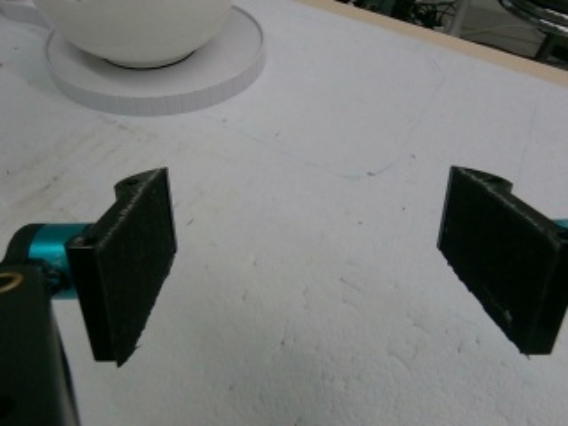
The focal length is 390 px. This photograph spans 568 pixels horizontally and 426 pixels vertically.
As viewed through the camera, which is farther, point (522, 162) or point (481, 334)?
point (522, 162)

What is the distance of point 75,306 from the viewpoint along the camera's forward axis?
16.9 centimetres

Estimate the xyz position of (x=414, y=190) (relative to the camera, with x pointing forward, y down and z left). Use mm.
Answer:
(228, -13, -77)

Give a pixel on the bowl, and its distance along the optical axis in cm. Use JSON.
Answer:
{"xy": [130, 25], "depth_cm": 22.1}

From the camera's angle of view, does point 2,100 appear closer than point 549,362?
No

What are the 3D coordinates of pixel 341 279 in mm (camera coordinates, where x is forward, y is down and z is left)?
(187, 32, -28)

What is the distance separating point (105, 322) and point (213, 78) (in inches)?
8.83

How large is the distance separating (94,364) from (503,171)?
24.8cm

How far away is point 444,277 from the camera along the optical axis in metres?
0.191

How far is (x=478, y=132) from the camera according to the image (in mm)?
268

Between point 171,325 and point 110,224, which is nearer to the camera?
point 110,224

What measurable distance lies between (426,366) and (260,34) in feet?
0.886

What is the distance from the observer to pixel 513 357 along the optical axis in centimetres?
16.8

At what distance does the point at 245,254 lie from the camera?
19.2 centimetres

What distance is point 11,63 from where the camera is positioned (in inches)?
11.38

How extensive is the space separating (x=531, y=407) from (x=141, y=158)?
0.750 ft

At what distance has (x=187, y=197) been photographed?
0.700 ft

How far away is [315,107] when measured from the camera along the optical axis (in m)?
0.275
